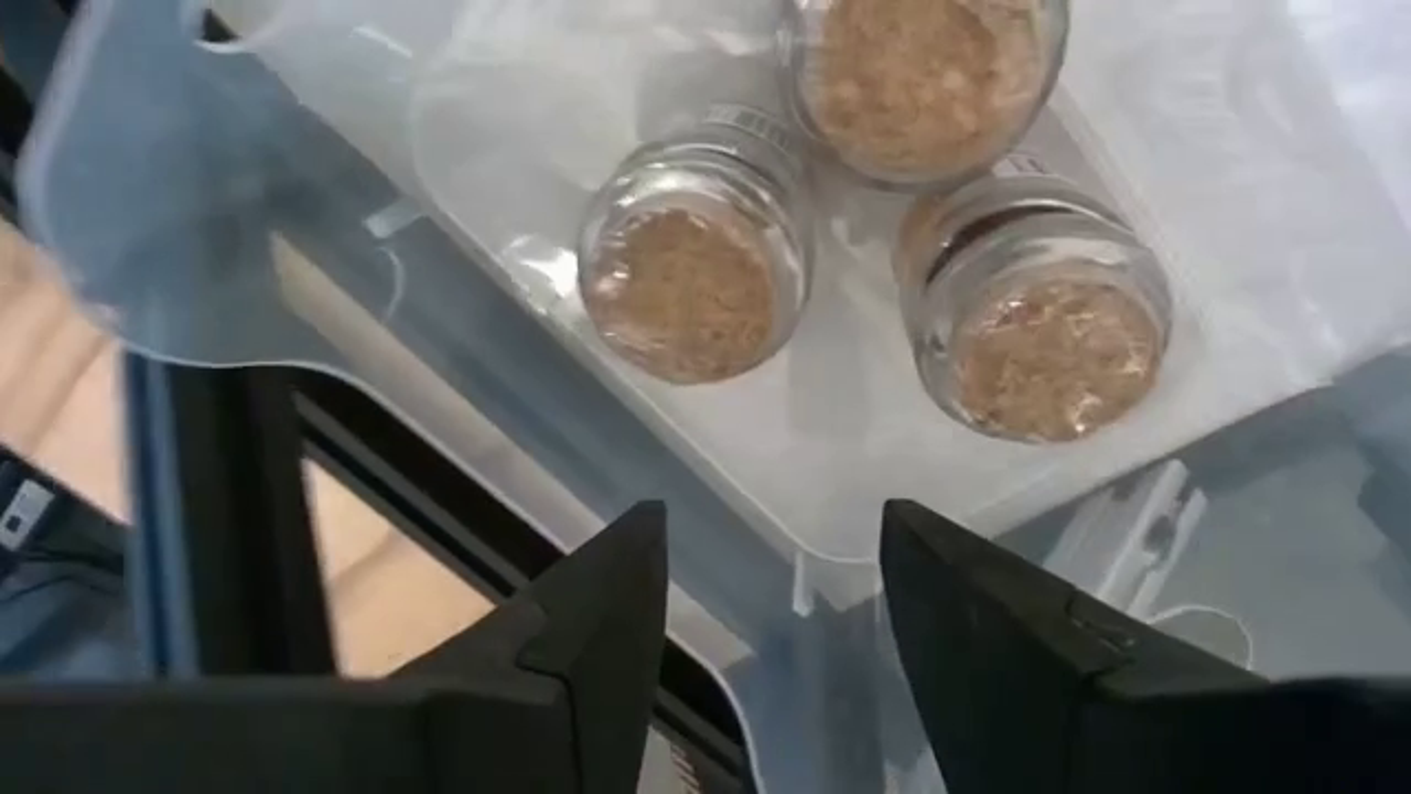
Input: Sweeping a sheet leftward across the whole view, which ends up covered last: the round tan-lidded spice jar located at [922, 76] or the brown spice jar located at [677, 296]?
A. the round tan-lidded spice jar
B. the brown spice jar
Output: B. the brown spice jar
Input: In the camera view, does sliding the brown spice jar located at [677, 296] away from the round tan-lidded spice jar located at [922, 76] mean moving it left or right?
A. left
B. right
Output: A. left
Input: If you scatter-plot the objects' pixel coordinates on matplotlib's default y-up axes without inverting them, which of the brown spice jar located at [677, 296] or the round tan-lidded spice jar located at [922, 76] is plotted lower?
A. the brown spice jar
B. the round tan-lidded spice jar
Output: B. the round tan-lidded spice jar
